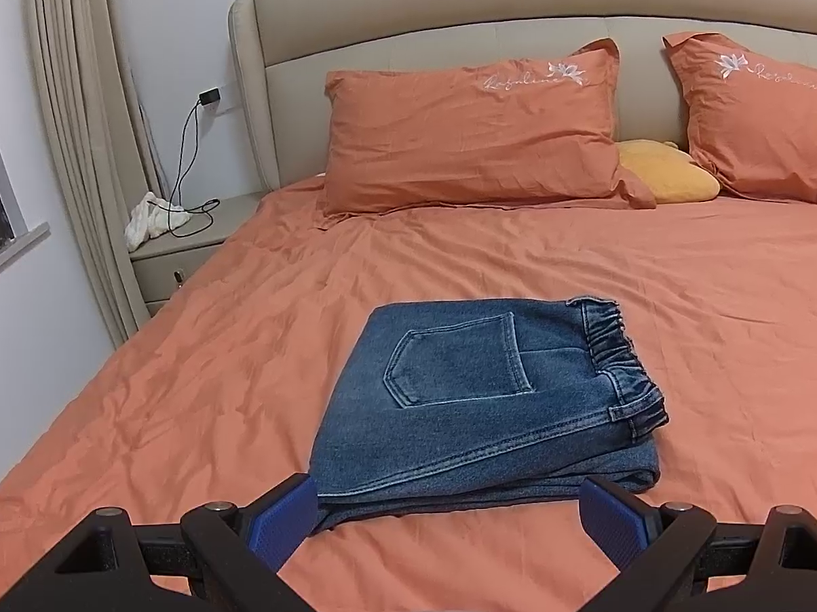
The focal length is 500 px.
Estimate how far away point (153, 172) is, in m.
1.326
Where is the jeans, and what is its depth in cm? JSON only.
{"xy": [488, 400], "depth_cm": 40.6}
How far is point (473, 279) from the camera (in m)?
0.718
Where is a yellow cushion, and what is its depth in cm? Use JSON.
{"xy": [669, 171], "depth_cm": 86.9}
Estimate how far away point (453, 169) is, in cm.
90.5
